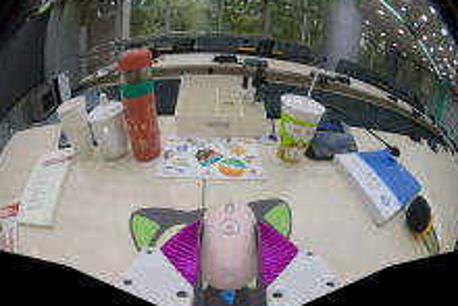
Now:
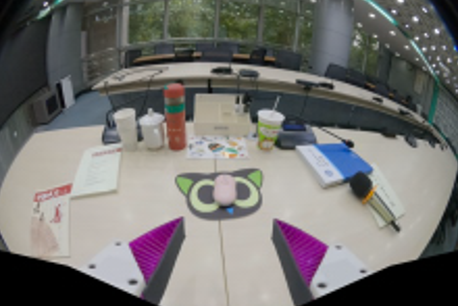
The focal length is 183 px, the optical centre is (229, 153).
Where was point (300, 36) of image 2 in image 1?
[307, 34]
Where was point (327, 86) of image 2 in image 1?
[344, 81]
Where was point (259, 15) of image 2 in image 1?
[264, 10]
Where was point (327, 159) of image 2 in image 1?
[378, 176]
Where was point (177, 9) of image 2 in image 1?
[181, 5]
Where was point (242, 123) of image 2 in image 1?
[252, 117]
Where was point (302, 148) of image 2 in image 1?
[344, 159]
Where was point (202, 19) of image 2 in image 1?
[207, 16]
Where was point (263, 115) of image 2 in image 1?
[291, 103]
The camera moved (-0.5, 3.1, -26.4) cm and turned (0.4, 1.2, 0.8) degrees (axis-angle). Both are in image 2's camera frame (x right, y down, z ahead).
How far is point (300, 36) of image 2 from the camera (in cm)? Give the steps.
Match in image 1: (307, 34)
Lens distortion: too large to triangulate
Depth by eye ≈ 434.7 cm
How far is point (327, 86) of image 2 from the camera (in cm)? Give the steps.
Match in image 1: (344, 81)
Lens distortion: too large to triangulate
Depth by eye ≈ 170.9 cm
